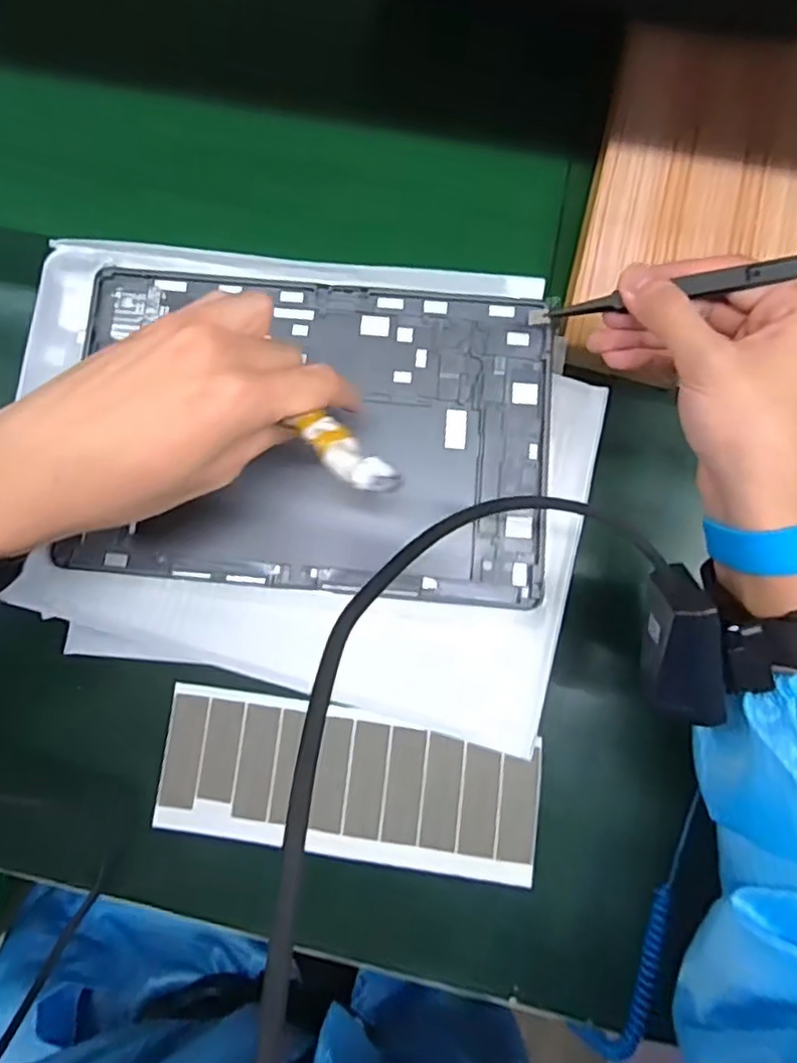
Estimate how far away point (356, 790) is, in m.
0.384
